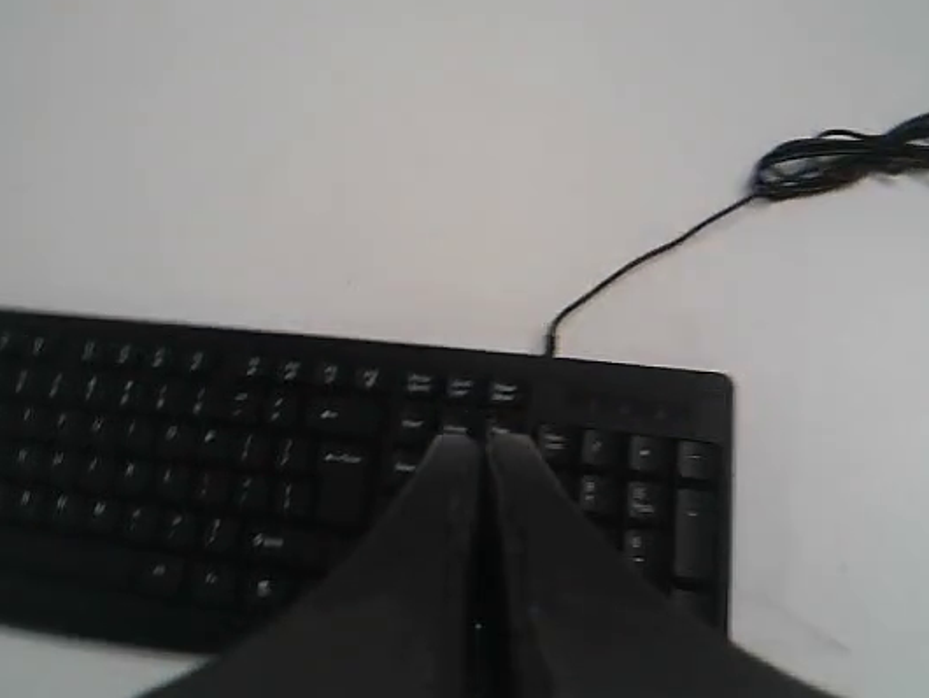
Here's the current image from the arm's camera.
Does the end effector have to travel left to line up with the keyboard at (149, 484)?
Yep.

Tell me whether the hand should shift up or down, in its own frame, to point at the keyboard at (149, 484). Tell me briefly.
It's down in the gripper's frame.

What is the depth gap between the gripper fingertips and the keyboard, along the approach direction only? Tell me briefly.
About 23.6 centimetres, forward only.

